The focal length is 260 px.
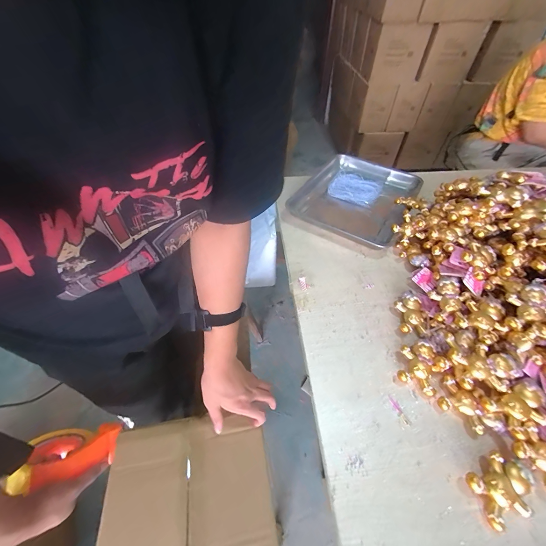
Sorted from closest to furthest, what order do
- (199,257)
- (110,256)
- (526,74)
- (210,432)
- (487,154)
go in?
(110,256)
(199,257)
(210,432)
(526,74)
(487,154)

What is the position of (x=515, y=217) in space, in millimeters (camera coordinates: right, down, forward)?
(549, -126, 592)

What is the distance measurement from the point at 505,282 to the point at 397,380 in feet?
1.082

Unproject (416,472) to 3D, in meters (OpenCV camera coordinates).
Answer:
(0.237, 0.329, 0.432)

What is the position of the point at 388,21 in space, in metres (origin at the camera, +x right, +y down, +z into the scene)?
(0.642, -1.399, 1.460)

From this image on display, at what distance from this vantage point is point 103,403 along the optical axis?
567 mm

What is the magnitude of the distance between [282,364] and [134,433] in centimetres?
83.4

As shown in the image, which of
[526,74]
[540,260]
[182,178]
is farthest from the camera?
[526,74]

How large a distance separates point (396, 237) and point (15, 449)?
882 mm

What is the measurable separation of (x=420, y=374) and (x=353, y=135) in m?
2.022

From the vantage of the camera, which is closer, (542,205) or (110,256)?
(110,256)

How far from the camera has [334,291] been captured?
0.662 meters

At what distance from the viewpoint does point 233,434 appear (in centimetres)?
48.6

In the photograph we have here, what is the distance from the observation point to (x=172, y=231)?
310mm

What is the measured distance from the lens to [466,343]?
1.729 ft

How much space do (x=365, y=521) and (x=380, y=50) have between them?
2078 millimetres

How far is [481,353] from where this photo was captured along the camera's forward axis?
0.500 meters

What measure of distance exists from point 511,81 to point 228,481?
1529mm

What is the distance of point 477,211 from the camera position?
0.617 metres

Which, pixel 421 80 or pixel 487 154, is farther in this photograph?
pixel 421 80

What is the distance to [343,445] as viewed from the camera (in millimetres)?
457

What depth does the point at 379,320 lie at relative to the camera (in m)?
0.614
